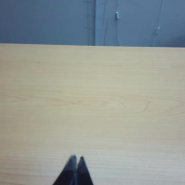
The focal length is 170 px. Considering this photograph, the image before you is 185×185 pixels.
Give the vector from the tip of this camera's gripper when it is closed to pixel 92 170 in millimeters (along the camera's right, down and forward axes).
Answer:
(8, 68, 143)

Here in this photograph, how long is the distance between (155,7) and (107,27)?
0.467m

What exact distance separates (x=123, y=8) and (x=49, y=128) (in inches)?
61.99

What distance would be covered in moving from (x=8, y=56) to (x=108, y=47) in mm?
341

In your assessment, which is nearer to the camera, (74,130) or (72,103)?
(74,130)

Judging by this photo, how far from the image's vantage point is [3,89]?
1.325ft

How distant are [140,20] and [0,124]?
1633 mm

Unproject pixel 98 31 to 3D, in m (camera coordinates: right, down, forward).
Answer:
(0.058, -0.595, 1.707)

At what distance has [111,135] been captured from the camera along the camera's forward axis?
0.956 ft

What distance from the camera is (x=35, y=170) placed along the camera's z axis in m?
0.238

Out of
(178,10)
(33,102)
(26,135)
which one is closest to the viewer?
(26,135)

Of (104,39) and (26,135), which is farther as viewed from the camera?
(104,39)

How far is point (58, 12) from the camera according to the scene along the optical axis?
5.347 ft

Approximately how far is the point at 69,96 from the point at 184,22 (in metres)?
1.658

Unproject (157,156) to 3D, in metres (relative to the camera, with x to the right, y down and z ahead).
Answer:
(0.095, 0.094, 0.257)

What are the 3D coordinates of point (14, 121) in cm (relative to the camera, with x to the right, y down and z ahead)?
(-14.0, 5.2, 31.6)

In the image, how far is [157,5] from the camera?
156.7 centimetres

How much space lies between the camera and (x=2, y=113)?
335 mm

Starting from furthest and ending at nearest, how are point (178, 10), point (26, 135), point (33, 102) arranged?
point (178, 10) > point (33, 102) > point (26, 135)

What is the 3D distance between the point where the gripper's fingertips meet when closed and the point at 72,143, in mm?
187

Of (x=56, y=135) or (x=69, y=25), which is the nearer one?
(x=56, y=135)

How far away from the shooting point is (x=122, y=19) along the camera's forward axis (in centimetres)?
164.2

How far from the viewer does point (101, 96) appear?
386mm

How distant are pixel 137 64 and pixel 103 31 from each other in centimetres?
128.2

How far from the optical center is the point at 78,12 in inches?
63.95

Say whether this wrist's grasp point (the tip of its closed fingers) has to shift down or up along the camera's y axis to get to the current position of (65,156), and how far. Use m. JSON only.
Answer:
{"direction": "down", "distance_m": 0.055}

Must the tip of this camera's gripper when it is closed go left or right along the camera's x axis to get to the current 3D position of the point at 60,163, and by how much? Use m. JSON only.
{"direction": "left", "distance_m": 0.038}
